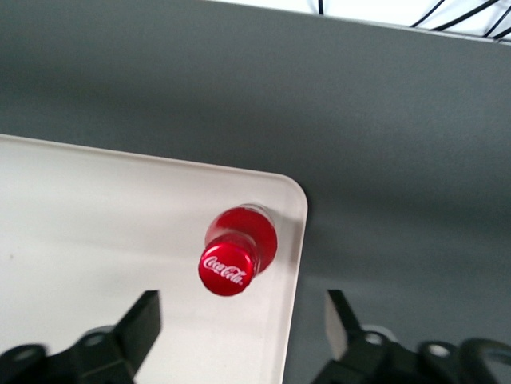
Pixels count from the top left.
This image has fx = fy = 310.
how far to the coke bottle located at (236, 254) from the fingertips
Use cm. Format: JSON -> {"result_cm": 2.7}
